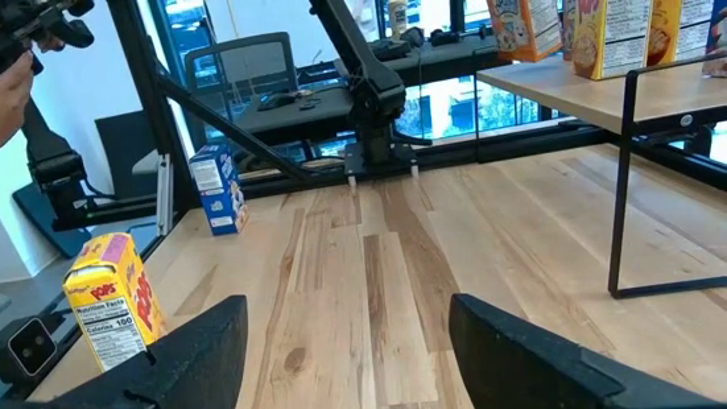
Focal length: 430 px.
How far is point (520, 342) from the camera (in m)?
0.076
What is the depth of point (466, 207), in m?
0.572
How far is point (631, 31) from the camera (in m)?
0.406
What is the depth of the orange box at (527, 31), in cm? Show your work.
Real span ≈ 7.9 cm
Opposite edges: (495, 31), (560, 31)
Span in the image = 560 - 495 = 65 px
Depth = focal length * real span / span in the image = 430 * 7.9 / 65 = 52.3 cm
